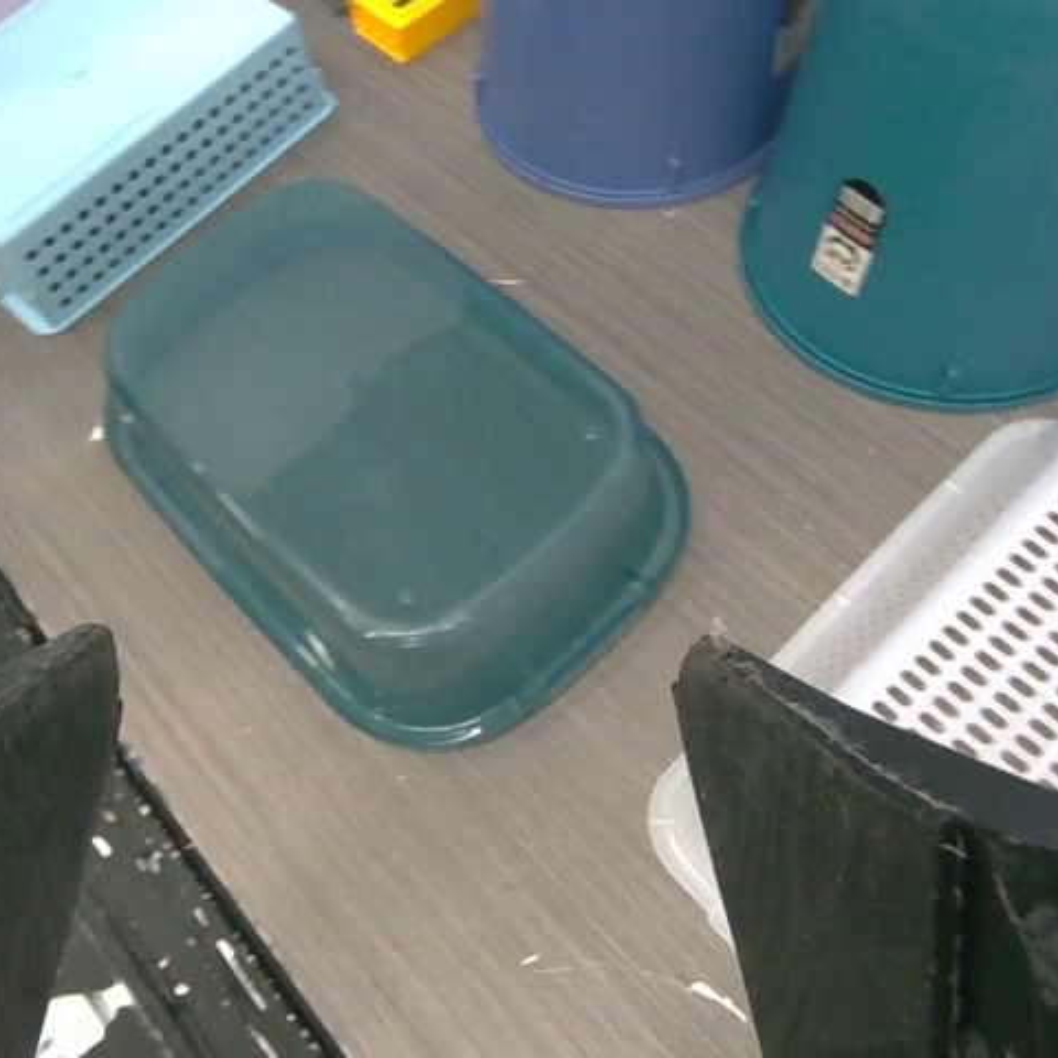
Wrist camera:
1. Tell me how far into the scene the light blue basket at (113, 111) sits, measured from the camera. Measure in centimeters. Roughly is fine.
65 cm.
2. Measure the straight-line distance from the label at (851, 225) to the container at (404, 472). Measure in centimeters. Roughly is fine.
27 cm.
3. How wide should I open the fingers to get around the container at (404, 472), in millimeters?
237 mm.
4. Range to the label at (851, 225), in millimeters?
499 mm.
